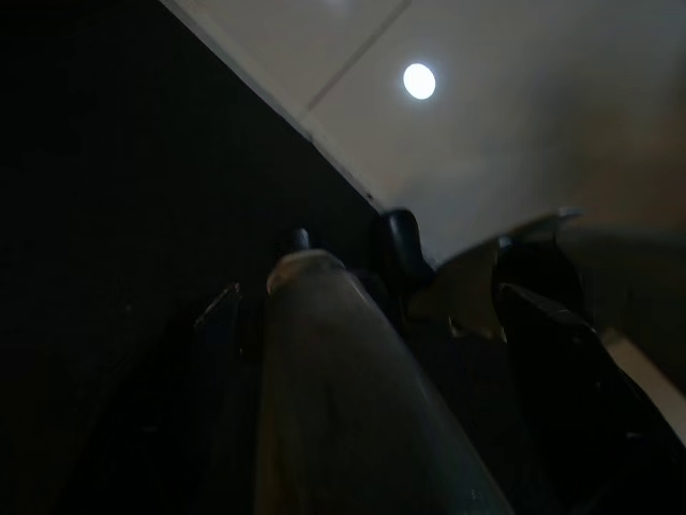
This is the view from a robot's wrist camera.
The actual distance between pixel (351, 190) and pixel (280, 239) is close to 12 centimetres.
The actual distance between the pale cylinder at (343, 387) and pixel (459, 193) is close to 56 centimetres.
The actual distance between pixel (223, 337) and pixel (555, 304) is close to 8 centimetres.
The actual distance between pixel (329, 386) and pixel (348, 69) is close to 56 centimetres.
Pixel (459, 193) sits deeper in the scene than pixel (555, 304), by 54 centimetres.
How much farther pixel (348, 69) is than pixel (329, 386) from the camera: 48 centimetres.
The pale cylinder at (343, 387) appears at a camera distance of 12 centimetres.
